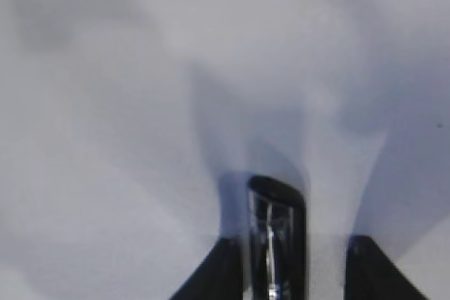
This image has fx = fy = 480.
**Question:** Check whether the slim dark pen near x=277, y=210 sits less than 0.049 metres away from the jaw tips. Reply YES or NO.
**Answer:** YES.

